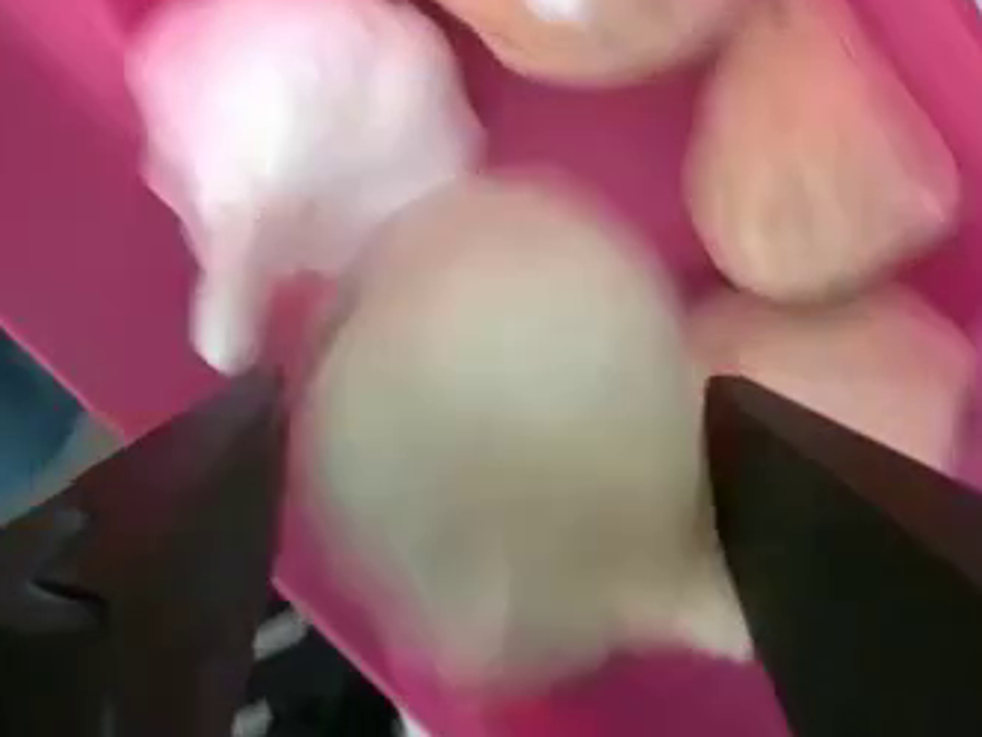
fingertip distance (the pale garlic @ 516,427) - 0.9 cm
